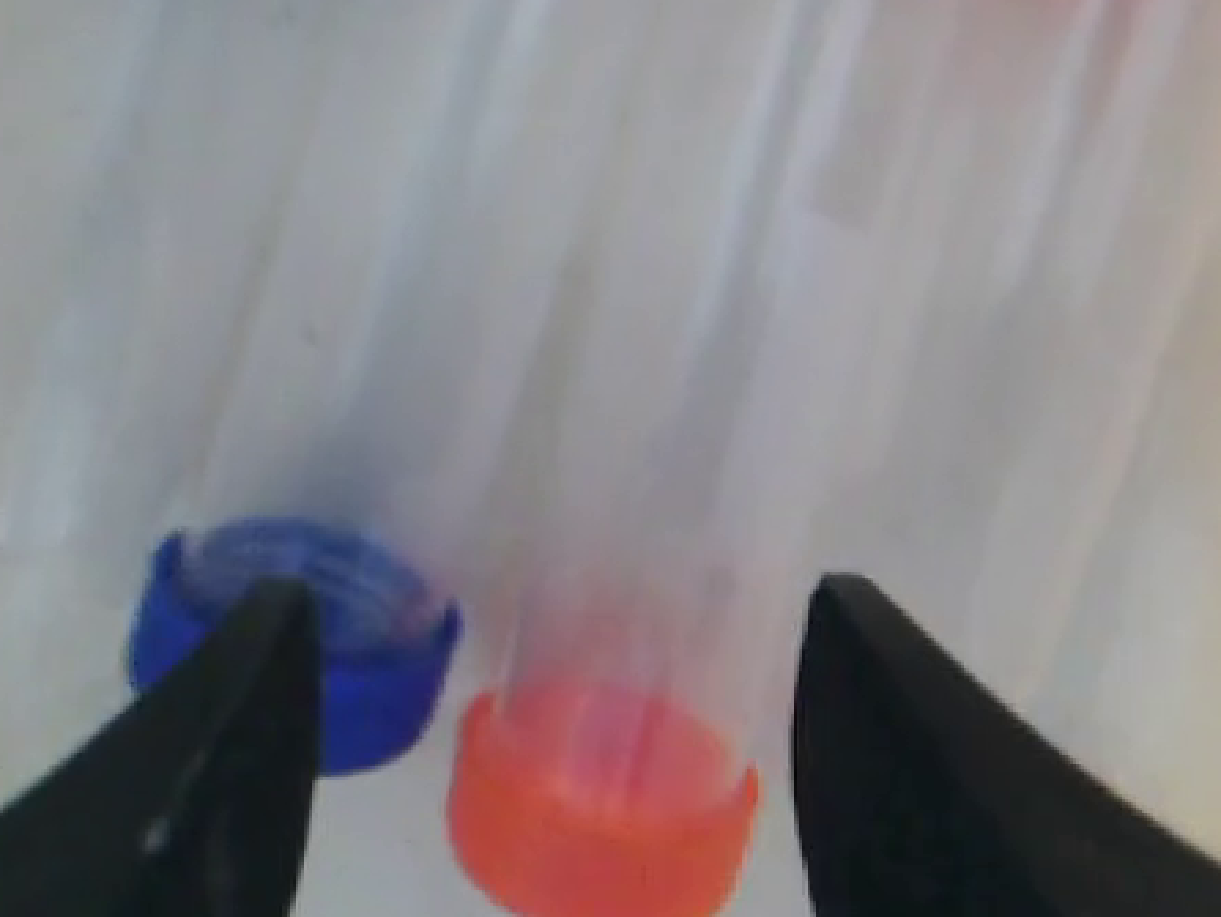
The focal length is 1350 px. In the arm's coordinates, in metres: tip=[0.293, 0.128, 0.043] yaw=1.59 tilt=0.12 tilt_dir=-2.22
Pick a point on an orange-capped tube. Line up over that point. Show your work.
Orange-capped tube: at (598, 811)
Where the gripper would land: (595, 471)
Offset right in the image: about 0.002 m
Offset up in the image: about -0.029 m
Image right, in the arm's axes = (cos(yaw), sin(yaw)) = (cos(1.59), sin(1.59)) = (-0.019, 1.000)
Image up, in the arm's axes = (-sin(yaw), cos(yaw)) = (-1.000, -0.019)
Move = offset right * image right + offset up * image up = 0.002 * (-0.019, 1.000) + (-0.029) * (-1.000, -0.019) = (0.029, 0.003) m
Target = tip + move = (0.293, 0.128) + (0.029, 0.003) = (0.322, 0.131) m
Distance to move = sqrt(0.029^2 + 0.003^2) = 0.029 m
Lined up before the move (within 0.02 m)? 0.029 >= 0.02, so no
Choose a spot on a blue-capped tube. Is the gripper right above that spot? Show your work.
Blue-capped tube: at (349, 663)
Where the gripper would land: (595, 471)
Offset right in the image: about -0.024 m
Offset up in the image: about -0.012 m
Image right, in the arm's axes = (cos(yaw), sin(yaw)) = (cos(1.59), sin(1.59)) = (-0.019, 1.000)
Image up, in the arm's axes = (-sin(yaw), cos(yaw)) = (-1.000, -0.019)
Move = offset right * image right + offset up * image up = -0.024 * (-0.019, 1.000) + (-0.012) * (-1.000, -0.019) = (0.012, -0.024) m
Target = tip + move = (0.293, 0.128) + (0.012, -0.024) = (0.305, 0.104) m
Distance to move = sqrt(0.012^2 + (-0.024)^2) = 0.027 m
Lined up (within 0.02 m)? 0.027 >= 0.02, so no
